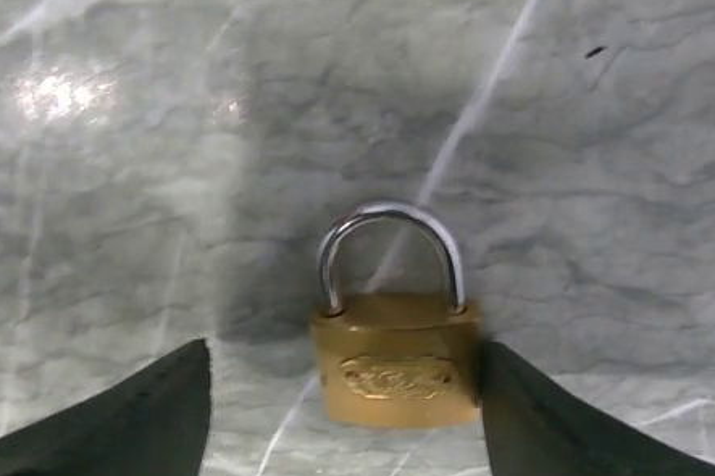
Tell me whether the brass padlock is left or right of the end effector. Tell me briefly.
Should be right.
